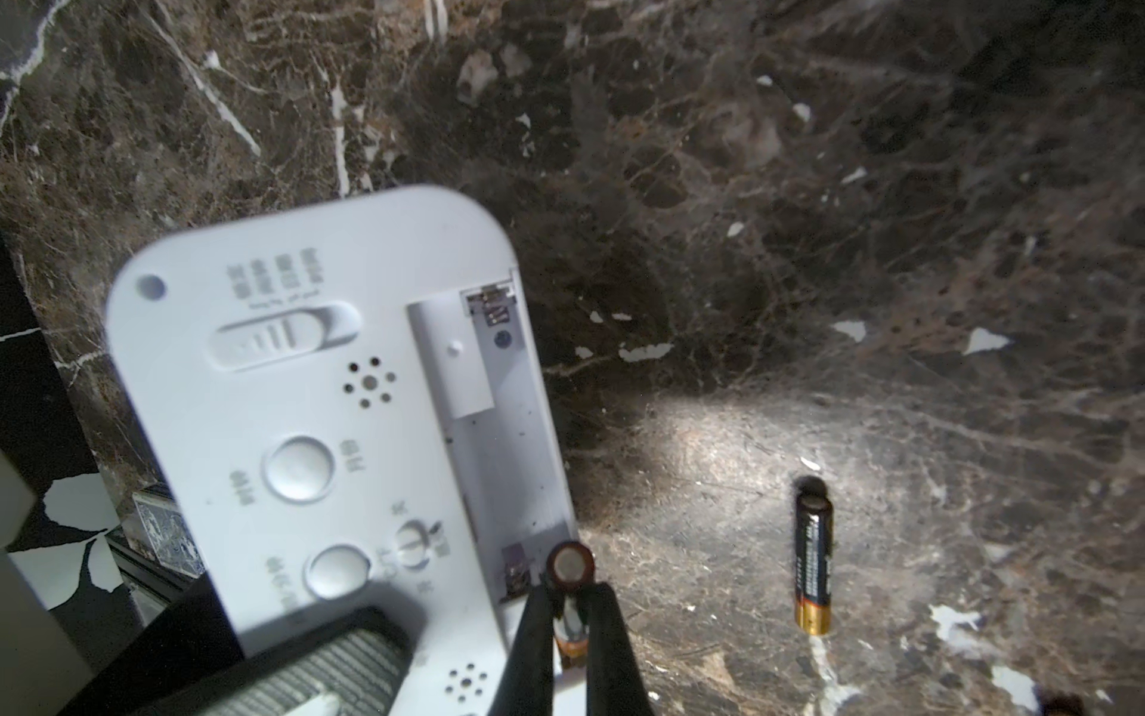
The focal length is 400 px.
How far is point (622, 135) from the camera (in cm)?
12.1
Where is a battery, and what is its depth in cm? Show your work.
Position in the image: (813, 505)
Edge pixels: (814, 493), (814, 635)
Apparent size = 635 - 493 = 142 px
Physical size ≈ 4.5 cm
Depth = focal length * physical size / apparent size = 400 * 4.5 / 142 = 12.7 cm
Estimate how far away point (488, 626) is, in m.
0.095
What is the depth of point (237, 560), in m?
0.081
